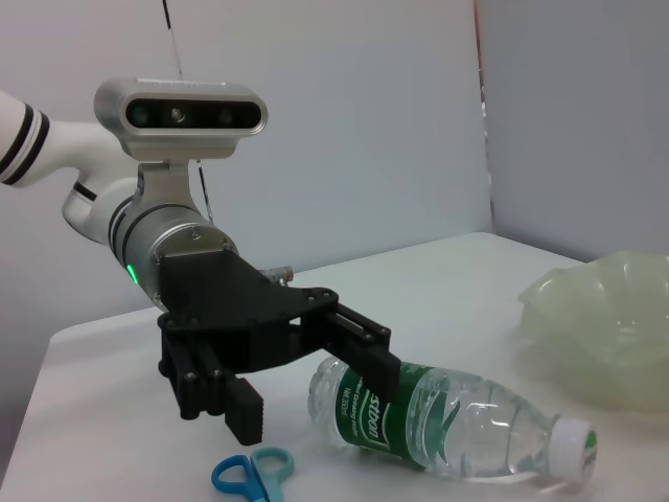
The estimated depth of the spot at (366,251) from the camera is 907 mm.
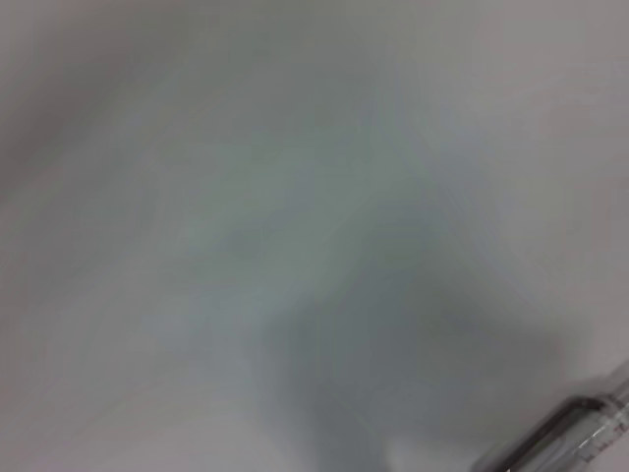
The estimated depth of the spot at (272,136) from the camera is 197 mm.
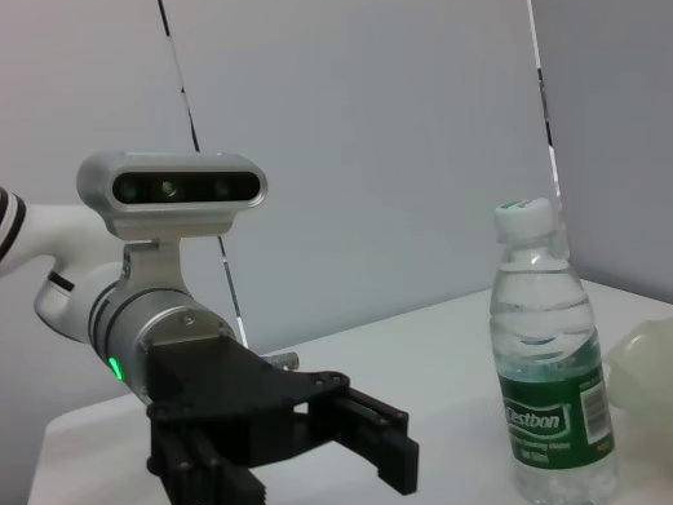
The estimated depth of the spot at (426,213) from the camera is 909 mm.
